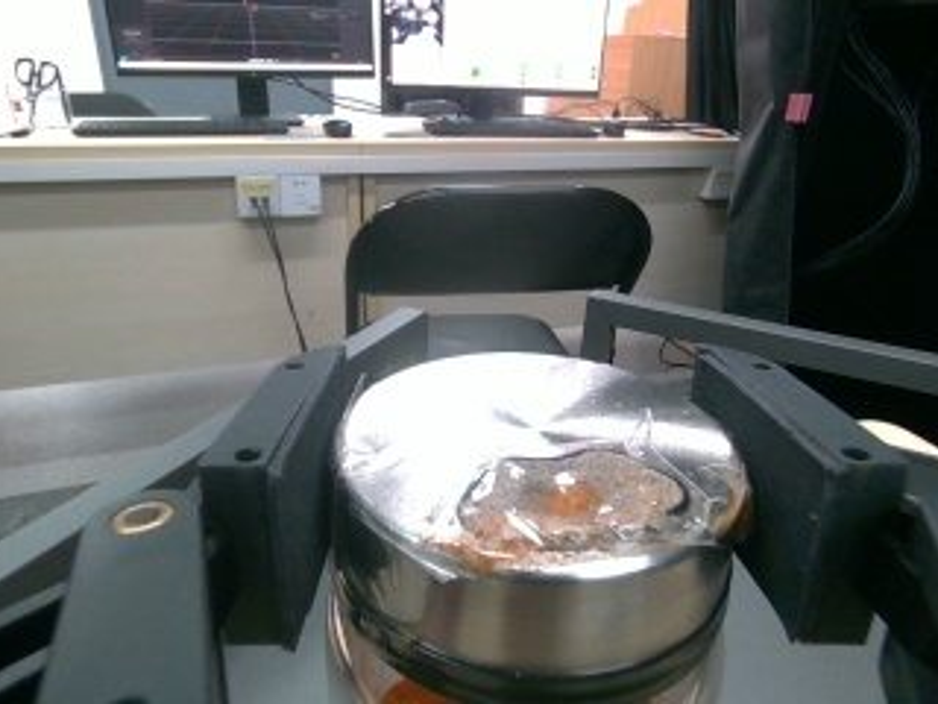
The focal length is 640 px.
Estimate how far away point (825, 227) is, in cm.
139.0
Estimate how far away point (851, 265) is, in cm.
138.0
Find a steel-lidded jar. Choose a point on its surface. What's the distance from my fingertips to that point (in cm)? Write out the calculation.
Where the fingertips would meet: at (511, 396), depth: about 11.4 cm
Steel-lidded jar: at (540, 479), depth: about 8.0 cm
Forward = object depth - fingertip depth = 8.0 - 11.4 = -3.4 cm
Right of the fingertips: about 0.1 cm
Down from the fingertips: about 0.8 cm
Total distance = sqrt(forward^2 + right^2 + down^2) = sqrt((-3.4)^2 + 0.1^2 + 0.8^2) = 3.5 cm
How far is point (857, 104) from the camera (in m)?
1.294
